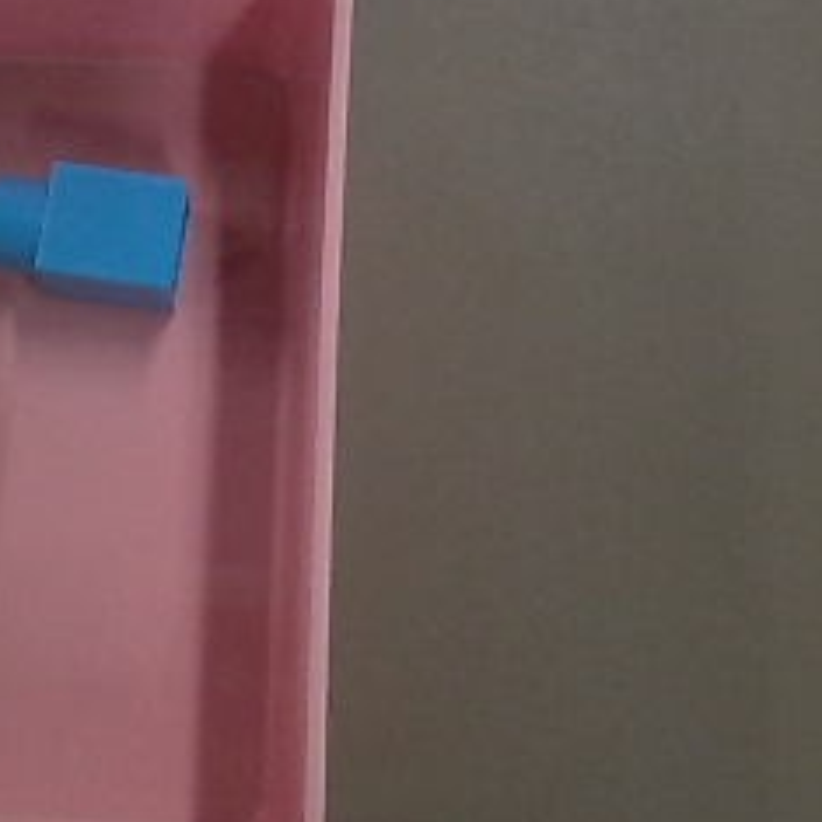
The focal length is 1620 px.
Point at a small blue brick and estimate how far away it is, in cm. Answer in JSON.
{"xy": [96, 236], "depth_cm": 43.8}
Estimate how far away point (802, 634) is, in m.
0.457
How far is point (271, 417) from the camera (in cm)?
46.4
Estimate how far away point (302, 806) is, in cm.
35.6
